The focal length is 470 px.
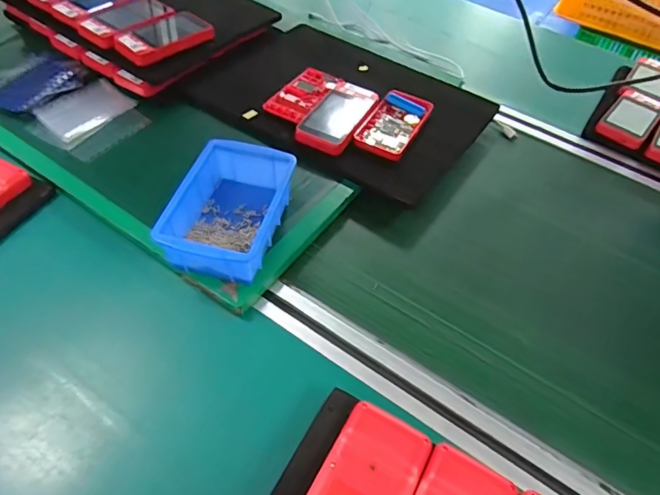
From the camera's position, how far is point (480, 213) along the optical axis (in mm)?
568

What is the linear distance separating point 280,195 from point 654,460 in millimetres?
406

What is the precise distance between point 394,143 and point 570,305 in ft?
0.89

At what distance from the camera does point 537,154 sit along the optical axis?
64.6cm

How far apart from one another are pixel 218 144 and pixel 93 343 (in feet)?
0.83

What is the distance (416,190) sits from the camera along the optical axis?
574 millimetres

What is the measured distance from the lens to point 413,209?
56.4 cm

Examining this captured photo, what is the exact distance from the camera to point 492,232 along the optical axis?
0.55m

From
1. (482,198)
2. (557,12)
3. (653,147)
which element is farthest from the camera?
(557,12)

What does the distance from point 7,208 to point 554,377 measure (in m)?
0.60

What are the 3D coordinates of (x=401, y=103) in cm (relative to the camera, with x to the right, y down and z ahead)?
(9.6, -19.2, 62.4)

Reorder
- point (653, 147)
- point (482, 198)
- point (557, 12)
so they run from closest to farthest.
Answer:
point (482, 198), point (653, 147), point (557, 12)

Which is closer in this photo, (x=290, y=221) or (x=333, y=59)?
(x=290, y=221)

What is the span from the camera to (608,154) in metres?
0.67

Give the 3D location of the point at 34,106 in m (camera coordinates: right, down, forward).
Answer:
(-0.368, -0.176, 0.592)

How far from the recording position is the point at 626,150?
65.7 centimetres

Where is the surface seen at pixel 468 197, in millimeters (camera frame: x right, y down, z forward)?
(172, -62, 580)

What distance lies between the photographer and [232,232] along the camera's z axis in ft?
1.61

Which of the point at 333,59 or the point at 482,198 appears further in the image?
the point at 333,59

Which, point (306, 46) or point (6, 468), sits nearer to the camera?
point (6, 468)

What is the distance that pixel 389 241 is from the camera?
0.54 meters

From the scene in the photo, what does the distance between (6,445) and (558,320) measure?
0.57 m

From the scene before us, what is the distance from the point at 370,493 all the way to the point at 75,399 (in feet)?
1.13
